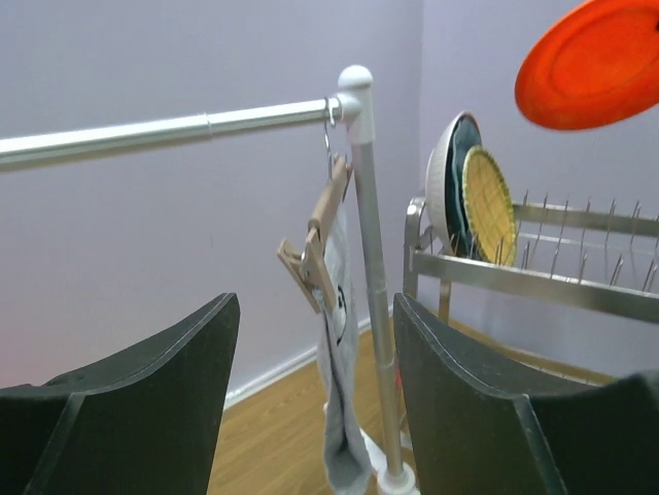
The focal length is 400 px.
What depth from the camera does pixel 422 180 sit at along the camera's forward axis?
99.2 cm

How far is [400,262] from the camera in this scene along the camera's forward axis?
3.414ft

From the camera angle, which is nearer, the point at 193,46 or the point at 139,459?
the point at 139,459

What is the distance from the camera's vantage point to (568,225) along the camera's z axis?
0.624 meters

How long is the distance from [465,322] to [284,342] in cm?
46.8

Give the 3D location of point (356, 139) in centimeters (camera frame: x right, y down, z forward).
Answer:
(2.2, -10.3, 36.8)

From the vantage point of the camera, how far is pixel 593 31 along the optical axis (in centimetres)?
33.2

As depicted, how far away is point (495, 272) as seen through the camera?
1.503 ft

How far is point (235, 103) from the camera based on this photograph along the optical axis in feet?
2.157

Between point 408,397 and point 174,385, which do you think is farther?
point 408,397

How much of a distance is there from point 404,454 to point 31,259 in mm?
621

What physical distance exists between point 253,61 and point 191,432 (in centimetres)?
66.7

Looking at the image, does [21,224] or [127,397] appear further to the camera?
[21,224]

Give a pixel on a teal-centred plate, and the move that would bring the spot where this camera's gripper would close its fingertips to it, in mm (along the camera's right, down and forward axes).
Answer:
(460,155), offset (171, -143, 365)

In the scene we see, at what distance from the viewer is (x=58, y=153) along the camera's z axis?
0.839ft

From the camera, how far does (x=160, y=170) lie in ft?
2.014

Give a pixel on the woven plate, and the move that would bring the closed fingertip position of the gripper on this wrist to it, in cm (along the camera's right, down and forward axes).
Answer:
(489, 206), offset (23.6, -8.5, 43.6)

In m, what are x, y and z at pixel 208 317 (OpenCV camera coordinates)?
(-0.036, 0.019, 0.116)

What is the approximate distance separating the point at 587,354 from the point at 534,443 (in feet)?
3.072
